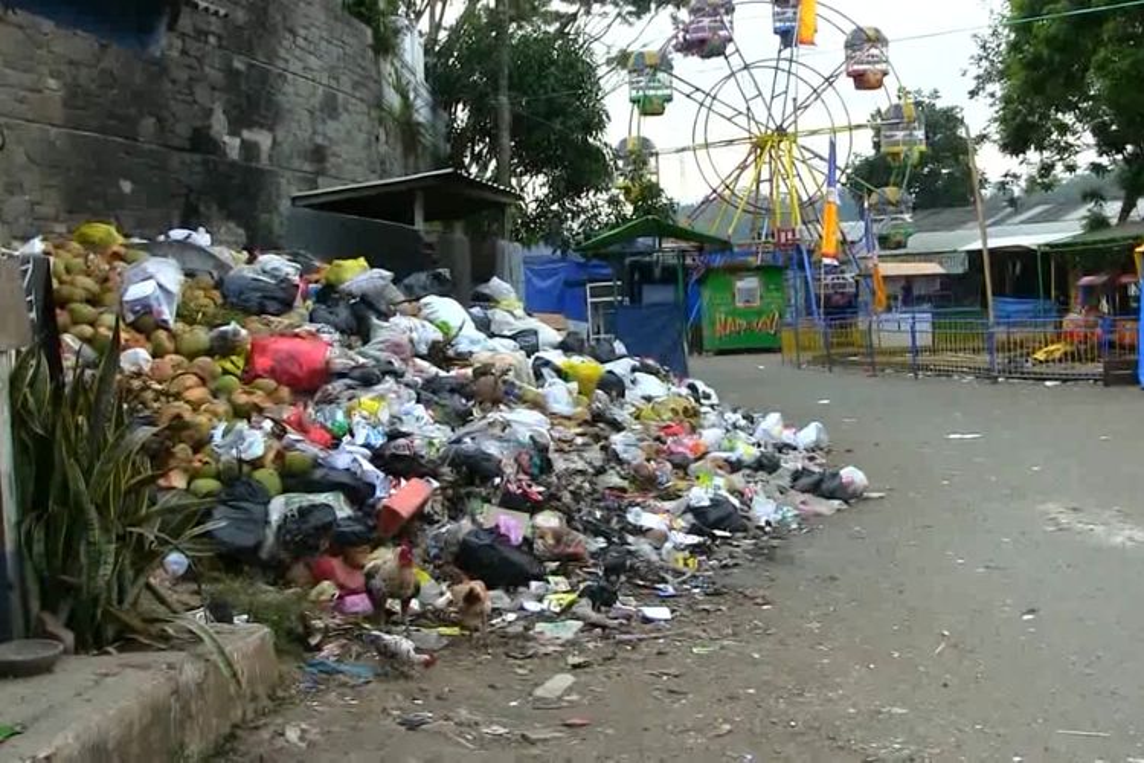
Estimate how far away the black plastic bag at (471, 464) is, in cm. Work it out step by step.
Edge pixels: (448, 450), (501, 477)
Physical size ≈ 33.6 cm
Apparent size = sqrt((501 - 448)^2 + (477 - 450)^2) = 59 px
Focal length ≈ 1130 px
Depth = focal length * physical size / apparent size = 1130 * 33.6 / 59 = 643.5 cm
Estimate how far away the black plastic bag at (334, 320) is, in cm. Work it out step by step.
Edge pixels: (309, 314), (359, 325)
Physical size ≈ 39.7 cm
Apparent size = sqrt((359 - 309)^2 + (325 - 314)^2) = 51 px
Depth = focal length * physical size / apparent size = 1130 * 39.7 / 51 = 879.6 cm
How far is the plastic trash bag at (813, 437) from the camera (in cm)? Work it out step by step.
Edge pixels: (794, 436), (828, 436)
Physical size ≈ 30.4 cm
Apparent size = 828 - 794 = 34 px
Depth = focal length * physical size / apparent size = 1130 * 30.4 / 34 = 1010.4 cm
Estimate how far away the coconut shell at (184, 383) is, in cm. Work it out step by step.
Edge pixels: (167, 389), (202, 378)
Physical size ≈ 21.1 cm
Apparent size = sqrt((202 - 167)^2 + (389 - 378)^2) = 37 px
Depth = focal length * physical size / apparent size = 1130 * 21.1 / 37 = 644.4 cm
